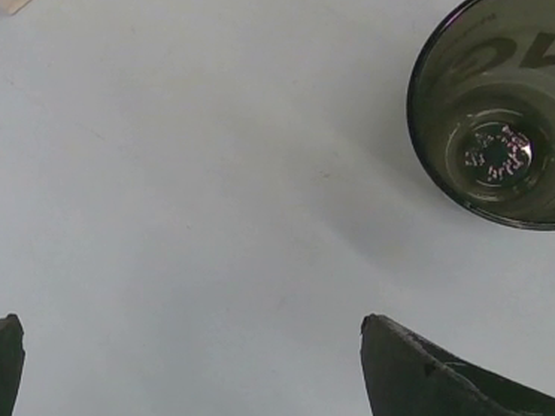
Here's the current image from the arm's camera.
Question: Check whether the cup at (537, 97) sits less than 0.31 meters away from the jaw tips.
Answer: yes

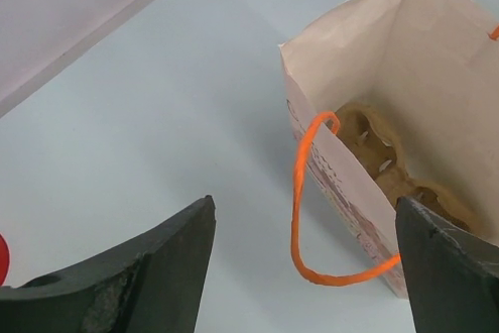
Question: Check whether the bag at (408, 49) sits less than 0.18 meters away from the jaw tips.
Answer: no

